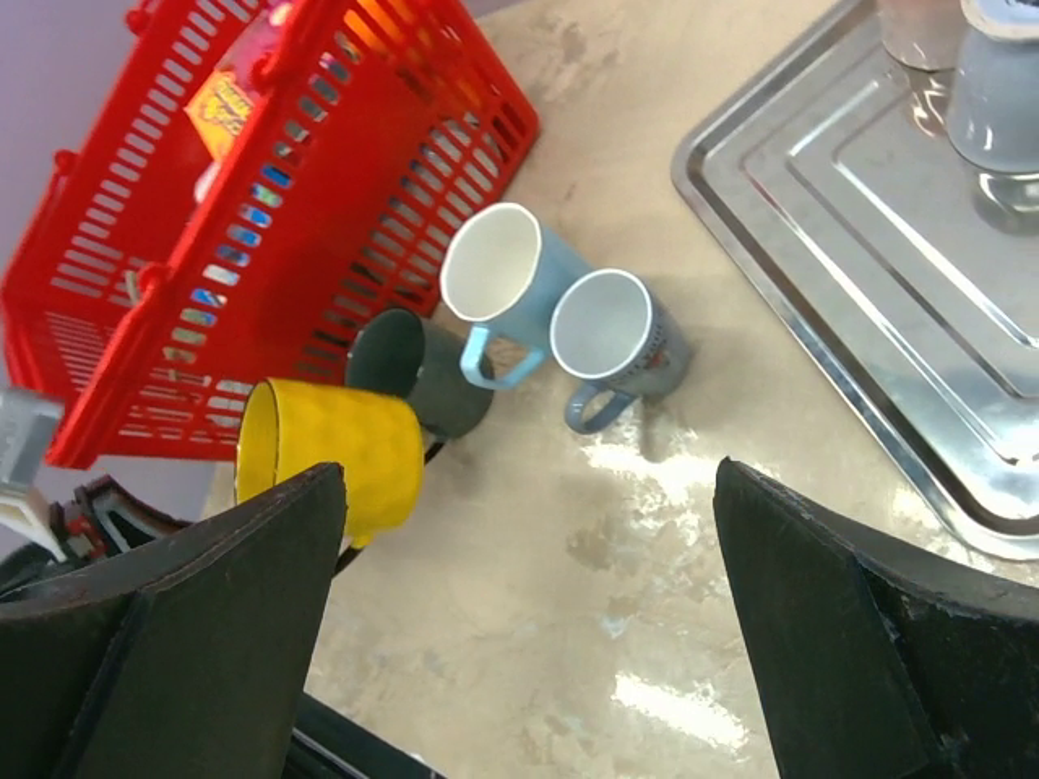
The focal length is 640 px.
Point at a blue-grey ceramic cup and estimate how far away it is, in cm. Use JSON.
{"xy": [614, 336], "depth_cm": 43.4}
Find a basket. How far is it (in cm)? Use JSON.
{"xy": [153, 301], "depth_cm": 39.5}
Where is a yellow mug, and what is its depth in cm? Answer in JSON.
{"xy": [301, 426], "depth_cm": 32.2}
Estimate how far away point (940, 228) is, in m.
0.364
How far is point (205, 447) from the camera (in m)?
0.493
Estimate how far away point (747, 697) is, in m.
0.360
